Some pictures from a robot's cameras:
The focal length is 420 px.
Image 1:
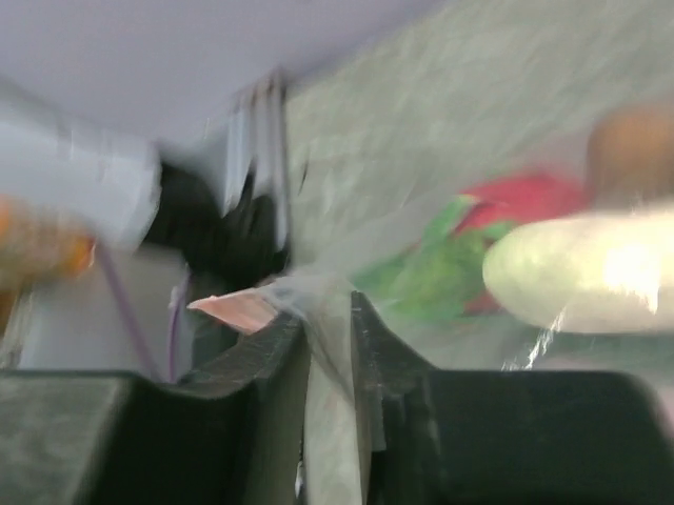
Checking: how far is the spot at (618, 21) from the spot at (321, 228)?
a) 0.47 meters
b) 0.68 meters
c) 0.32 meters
c
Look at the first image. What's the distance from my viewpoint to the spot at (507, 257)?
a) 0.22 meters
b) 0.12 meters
a
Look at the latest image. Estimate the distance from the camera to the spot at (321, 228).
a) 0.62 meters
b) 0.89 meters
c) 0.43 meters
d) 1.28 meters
c
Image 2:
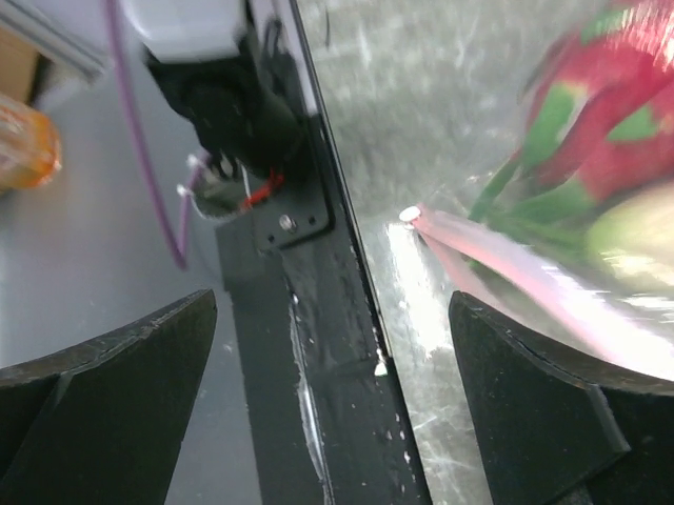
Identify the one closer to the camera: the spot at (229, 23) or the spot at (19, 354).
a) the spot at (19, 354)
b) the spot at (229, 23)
b
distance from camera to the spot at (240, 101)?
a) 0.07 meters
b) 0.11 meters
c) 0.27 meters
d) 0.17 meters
c
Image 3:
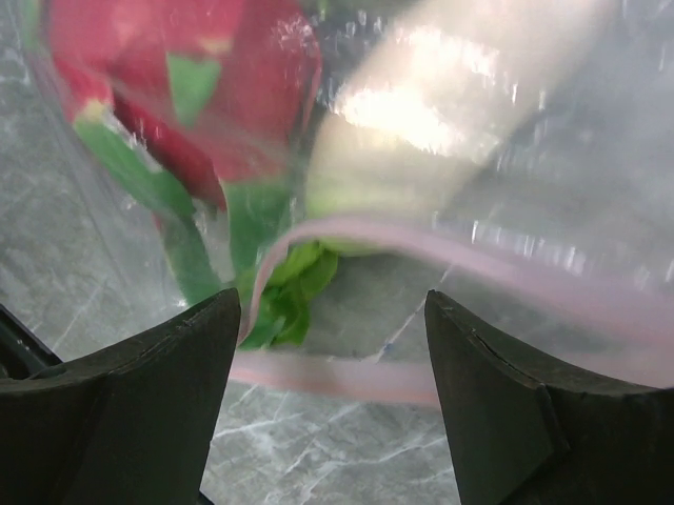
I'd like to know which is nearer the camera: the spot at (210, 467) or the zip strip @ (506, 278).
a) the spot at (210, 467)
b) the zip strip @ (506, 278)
b
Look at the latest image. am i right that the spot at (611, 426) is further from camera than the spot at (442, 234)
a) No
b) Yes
a
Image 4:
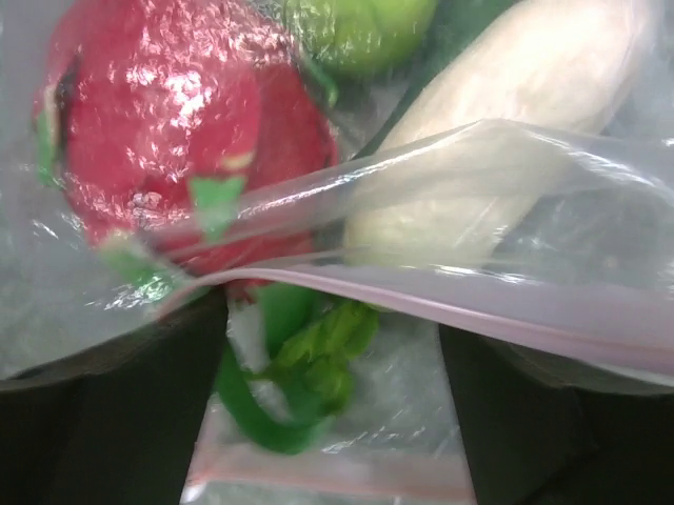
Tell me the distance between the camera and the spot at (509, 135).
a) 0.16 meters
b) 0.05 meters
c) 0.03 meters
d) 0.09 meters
a
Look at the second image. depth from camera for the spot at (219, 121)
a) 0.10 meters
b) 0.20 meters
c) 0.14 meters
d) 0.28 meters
d
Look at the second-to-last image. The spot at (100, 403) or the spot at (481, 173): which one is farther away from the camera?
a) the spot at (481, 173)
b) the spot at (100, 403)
a
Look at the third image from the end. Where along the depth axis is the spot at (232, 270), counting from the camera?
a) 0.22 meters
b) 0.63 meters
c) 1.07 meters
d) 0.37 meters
d
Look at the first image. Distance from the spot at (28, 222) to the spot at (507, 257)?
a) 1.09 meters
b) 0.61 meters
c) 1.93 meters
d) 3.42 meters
b
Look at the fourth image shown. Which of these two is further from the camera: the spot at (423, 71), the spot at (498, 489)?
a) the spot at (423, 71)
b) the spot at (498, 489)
a
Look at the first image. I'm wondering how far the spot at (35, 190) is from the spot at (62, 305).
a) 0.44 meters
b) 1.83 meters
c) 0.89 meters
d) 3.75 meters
a
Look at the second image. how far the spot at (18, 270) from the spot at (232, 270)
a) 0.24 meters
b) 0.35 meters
b
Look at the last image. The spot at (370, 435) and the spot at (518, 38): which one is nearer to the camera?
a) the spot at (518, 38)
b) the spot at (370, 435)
a
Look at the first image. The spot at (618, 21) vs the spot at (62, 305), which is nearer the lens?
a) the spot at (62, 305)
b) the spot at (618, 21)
b
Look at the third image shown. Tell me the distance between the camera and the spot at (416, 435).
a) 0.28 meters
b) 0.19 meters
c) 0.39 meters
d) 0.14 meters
b
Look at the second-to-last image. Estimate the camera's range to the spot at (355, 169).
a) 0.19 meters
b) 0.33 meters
a
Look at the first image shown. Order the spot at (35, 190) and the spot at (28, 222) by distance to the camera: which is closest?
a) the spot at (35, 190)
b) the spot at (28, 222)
a
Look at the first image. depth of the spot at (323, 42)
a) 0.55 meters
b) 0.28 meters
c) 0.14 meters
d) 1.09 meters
a
